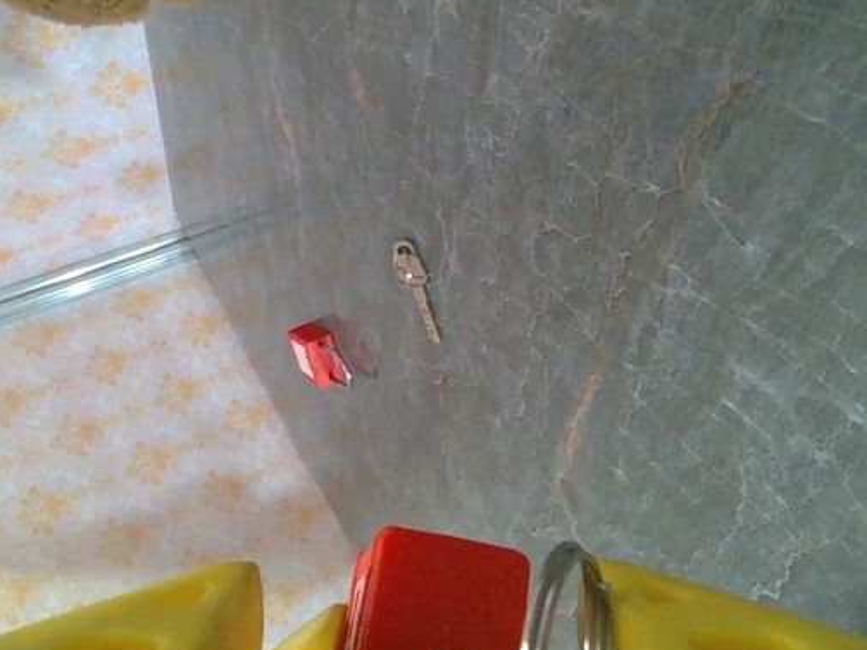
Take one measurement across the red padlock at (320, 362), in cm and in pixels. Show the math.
Real size ≈ 5.3 cm
Endpoints: (302, 324), (332, 385)
Size in pixels = √((332 - 302)² + (385 - 324)²) = 68 px
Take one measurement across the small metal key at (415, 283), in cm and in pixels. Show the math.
Real size ≈ 5.3 cm
Endpoints: (398, 241), (439, 342)
Size in pixels = √((439 - 398)² + (342 - 241)²) = 109 px
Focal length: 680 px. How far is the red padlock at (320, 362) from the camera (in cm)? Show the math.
Distance from the camera = focal length × real size / size in pixels = 680 × 5.3 / 68 = 53.0 cm
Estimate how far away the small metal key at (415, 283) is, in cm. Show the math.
Distance from the camera = focal length × real size / size in pixels = 680 × 5.3 / 109 = 33.1 cm
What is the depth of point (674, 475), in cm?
22.0
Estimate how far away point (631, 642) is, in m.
0.07
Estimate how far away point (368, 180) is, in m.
0.33
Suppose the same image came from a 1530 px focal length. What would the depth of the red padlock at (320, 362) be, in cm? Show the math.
Distance from the camera = focal length × real size / size in pixels = 1530 × 5.3 / 68 = 119.2 cm
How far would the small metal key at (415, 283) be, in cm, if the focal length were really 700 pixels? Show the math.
Distance from the camera = focal length × real size / size in pixels = 700 × 5.3 / 109 = 34.0 cm
